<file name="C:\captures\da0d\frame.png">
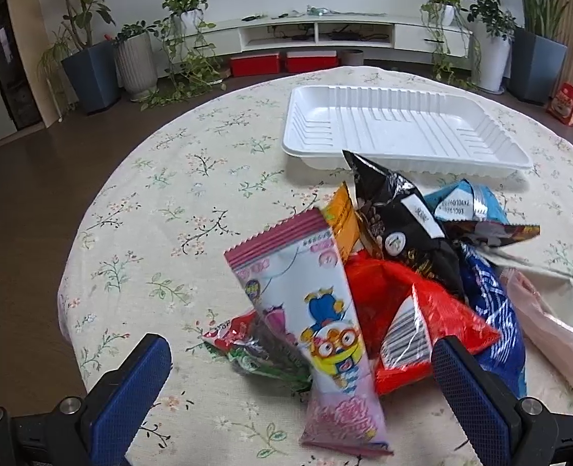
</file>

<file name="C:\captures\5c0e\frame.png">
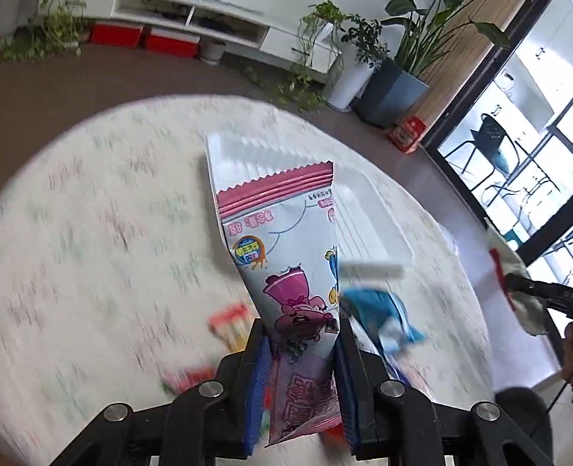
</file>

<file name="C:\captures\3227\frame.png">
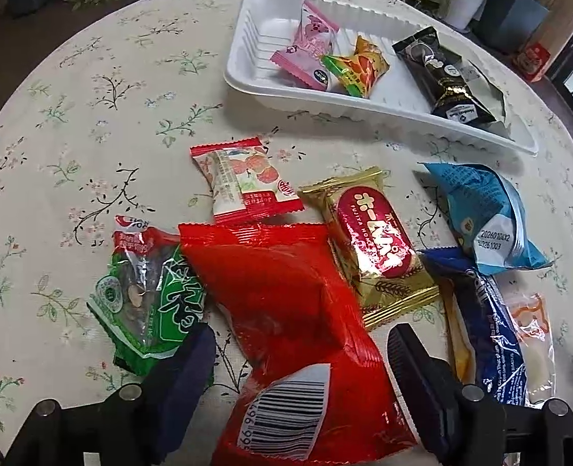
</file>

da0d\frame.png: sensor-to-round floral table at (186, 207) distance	29.3 cm
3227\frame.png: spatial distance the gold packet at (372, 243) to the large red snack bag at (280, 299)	6.7 cm
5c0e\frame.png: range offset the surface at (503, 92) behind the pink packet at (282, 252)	237.7 cm
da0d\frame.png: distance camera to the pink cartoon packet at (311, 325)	12.0 cm
